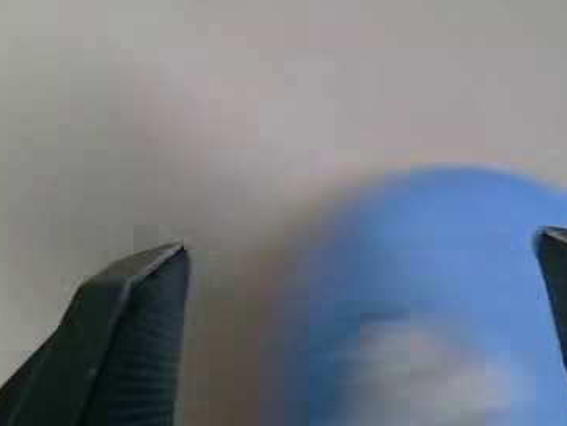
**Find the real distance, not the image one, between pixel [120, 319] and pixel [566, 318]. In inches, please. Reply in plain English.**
Estimated: 2.5 inches.

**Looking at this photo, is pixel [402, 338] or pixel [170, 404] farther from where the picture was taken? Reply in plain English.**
Pixel [402, 338] is further away.

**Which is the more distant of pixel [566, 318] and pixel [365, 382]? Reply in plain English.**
Pixel [365, 382] is deeper.

